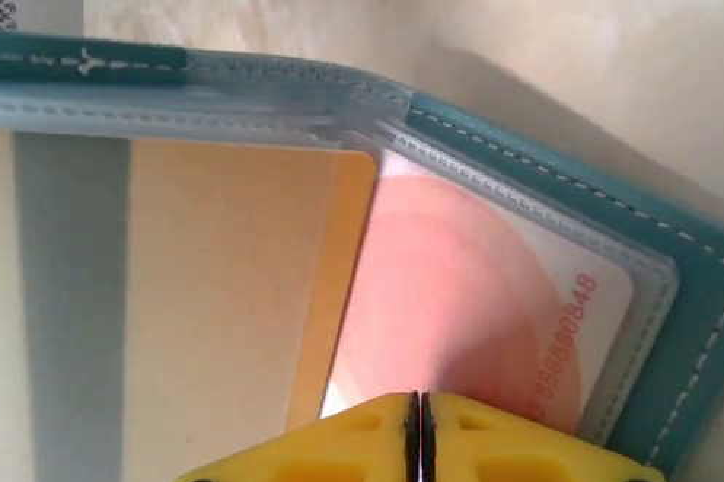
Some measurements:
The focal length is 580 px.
**Question:** How far is the tan credit card at column 159, row 281 from me, looking through this camera? Round it.
**Answer:** roughly 8 cm

**Question:** What vertical jog, in the gripper's frame, puts the fingertips in line with the tan credit card at column 159, row 281? Round it.
**Answer:** up by 3 cm

**Question:** How much lateral travel brings the tool tip in line with the tan credit card at column 159, row 281? Round it.
**Answer:** left by 4 cm

